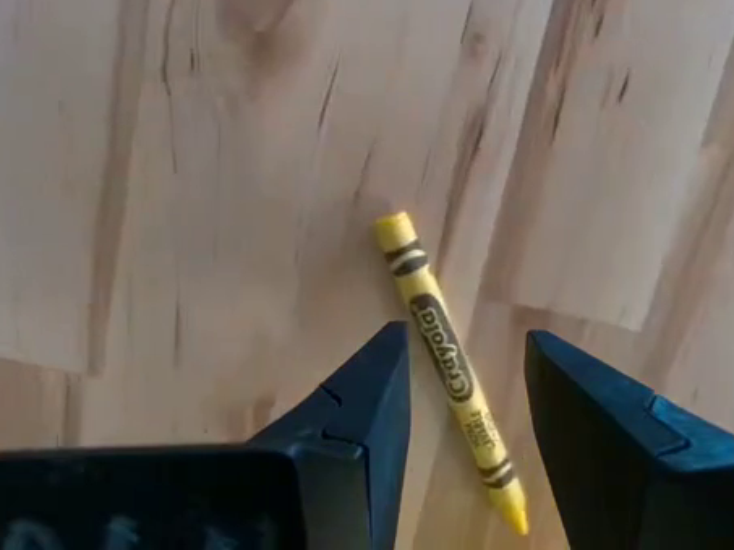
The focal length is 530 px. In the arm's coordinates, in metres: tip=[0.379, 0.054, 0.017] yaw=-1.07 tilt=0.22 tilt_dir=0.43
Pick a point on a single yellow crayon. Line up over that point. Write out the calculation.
Single yellow crayon: pixel (448, 365)
Going straight down, the gripper lands at: (471, 317)
Offset right in the picture ≈ -0.006 m
Offset up in the picture ≈ -0.011 m
Picture right, in the arm's axes = (cos(yaw), sin(yaw)) = (cos(-1.07), sin(-1.07)) = (0.480, -0.877)
Picture up, in the arm's axes = (-sin(yaw), cos(yaw)) = (0.877, 0.480)
Move = offset right · picture right + offset up · picture up = -0.006 · (0.480, -0.877) + (-0.011) · (0.877, 0.480) = (-0.013, 0.000) m
Target = tip + move = (0.379, 0.054) + (-0.013, 0.000) = (0.366, 0.054) m
Distance to move = √((-0.013)² + 0.000²) = 0.013 m
Lined up before moving (within 0.02 m)? 0.013 < 0.02, so yes
